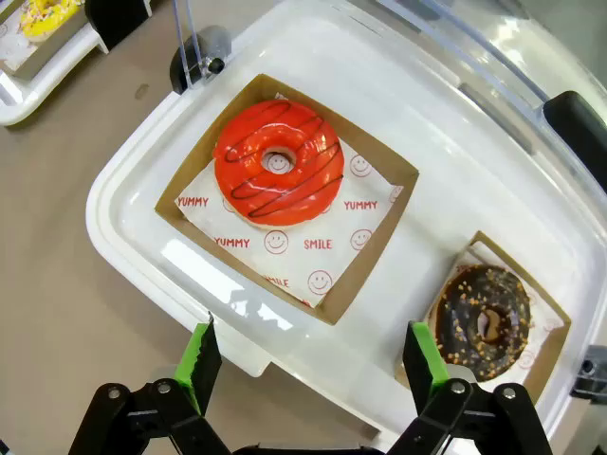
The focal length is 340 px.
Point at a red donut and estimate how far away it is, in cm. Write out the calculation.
Location: (283, 127)
Edges: (217, 182), (338, 144)
Apparent size = √((338 − 217)² + (182 − 144)²) = 127 px
Real size ≈ 8.6 cm
Distance = focal length × real size / apparent size = 340 × 8.6 / 127 = 23.0 cm
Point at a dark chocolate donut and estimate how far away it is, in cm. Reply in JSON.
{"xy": [484, 313], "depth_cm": 23.6}
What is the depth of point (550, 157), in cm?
27.7
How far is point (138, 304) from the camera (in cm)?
23.5
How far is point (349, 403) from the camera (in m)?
0.226
